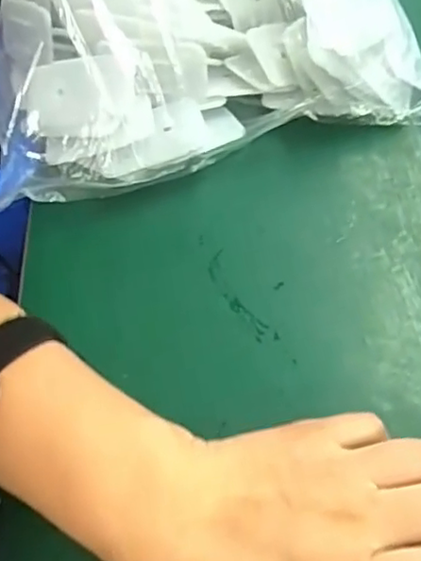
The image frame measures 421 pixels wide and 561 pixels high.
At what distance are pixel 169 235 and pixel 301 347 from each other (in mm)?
99

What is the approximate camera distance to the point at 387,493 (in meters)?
0.249

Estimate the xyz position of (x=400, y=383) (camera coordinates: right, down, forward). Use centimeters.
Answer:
(9.4, 5.0, 31.8)

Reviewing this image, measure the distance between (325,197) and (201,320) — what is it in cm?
10.3

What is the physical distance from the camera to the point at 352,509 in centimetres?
24.2

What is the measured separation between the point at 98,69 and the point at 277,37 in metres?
0.115

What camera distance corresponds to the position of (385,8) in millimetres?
366

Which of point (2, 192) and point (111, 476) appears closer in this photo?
point (111, 476)

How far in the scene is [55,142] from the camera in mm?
360

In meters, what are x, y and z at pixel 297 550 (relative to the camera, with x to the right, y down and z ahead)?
(0.031, 0.093, 0.233)

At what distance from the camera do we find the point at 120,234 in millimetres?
365

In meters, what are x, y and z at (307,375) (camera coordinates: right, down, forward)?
(0.050, 0.047, 0.327)

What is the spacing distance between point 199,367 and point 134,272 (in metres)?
0.068

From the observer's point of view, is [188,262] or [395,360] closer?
[395,360]

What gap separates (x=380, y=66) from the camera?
1.171 ft

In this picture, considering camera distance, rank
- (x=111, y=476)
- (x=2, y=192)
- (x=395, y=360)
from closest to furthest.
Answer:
(x=111, y=476)
(x=395, y=360)
(x=2, y=192)

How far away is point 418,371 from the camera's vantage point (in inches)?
12.55

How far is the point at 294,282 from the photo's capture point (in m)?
0.346

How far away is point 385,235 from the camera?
349mm

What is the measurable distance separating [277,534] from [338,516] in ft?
0.077

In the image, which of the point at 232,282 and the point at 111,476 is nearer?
the point at 111,476

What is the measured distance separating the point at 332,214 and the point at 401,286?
0.185 ft

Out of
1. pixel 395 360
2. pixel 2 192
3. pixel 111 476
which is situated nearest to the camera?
pixel 111 476
